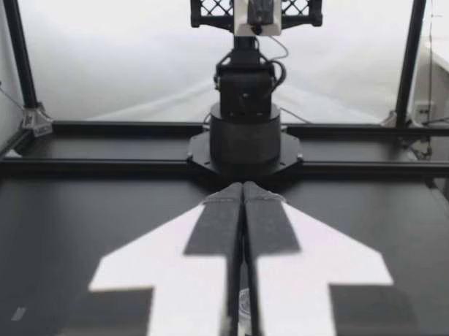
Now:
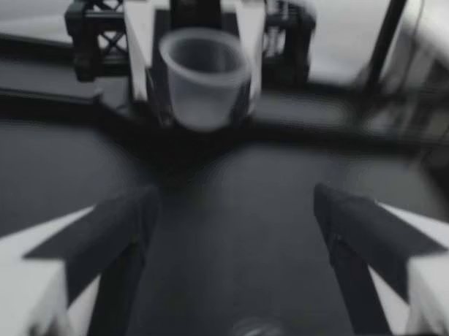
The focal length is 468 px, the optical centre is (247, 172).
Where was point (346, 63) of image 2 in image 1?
[378, 112]
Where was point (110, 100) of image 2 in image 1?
[198, 159]
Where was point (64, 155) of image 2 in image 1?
[171, 199]
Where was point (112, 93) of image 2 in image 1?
[198, 154]
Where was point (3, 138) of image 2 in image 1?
[129, 192]
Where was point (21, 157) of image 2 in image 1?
[143, 203]
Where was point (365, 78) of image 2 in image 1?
[393, 120]
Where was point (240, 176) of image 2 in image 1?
[296, 204]
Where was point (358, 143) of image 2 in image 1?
[388, 173]
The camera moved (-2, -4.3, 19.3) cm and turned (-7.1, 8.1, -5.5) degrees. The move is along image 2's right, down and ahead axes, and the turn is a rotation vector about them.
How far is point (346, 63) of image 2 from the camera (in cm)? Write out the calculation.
Match in image 1: (378, 112)
Lens distortion: small
Without the rotation = (378, 112) rotated by (7.1, -8.1, 5.5) degrees = (319, 64)
Parallax in x = 319 - 346 = -27 px
Pixels from centre = 319 - 247 = 72 px
Depth = (focal length * move right - pixels from centre * move ahead) / parallax = (468 * (-2) - 72 * 19.3) / (-27) = (-936 - 1389.6) / (-27) = -2325.6 / (-27) = 86.1 cm
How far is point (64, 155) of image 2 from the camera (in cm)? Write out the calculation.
Match in image 1: (171, 199)
Lens distortion: small
Without the rotation = (171, 199) rotated by (7.1, -8.1, 5.5) degrees = (101, 130)
Parallax in x = 101 - 64 = 37 px
Pixels from centre = 101 - 247 = -146 px
Depth = (focal length * move right - pixels from centre * move ahead) / parallax = (468 * (-2) - (-146) * 19.3) / 37 = (-936 - (-2817.8)) / 37 = 1881.8 / 37 = 50.9 cm
